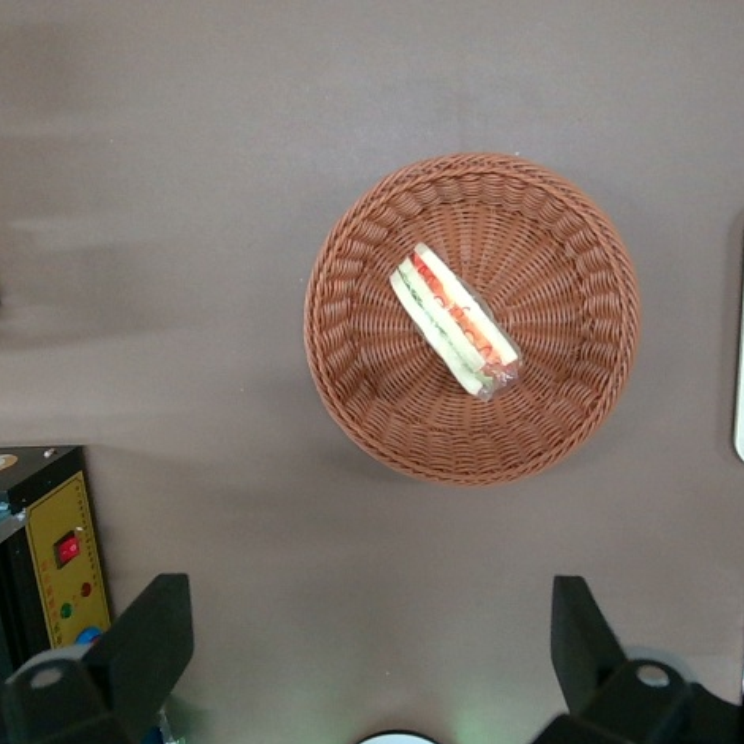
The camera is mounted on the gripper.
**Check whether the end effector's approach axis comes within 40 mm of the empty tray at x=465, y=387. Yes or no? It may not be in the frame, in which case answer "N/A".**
N/A

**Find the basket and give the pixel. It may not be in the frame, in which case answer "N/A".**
x=372, y=404

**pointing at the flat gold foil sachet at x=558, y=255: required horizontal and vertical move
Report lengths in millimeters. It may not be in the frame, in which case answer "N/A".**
N/A

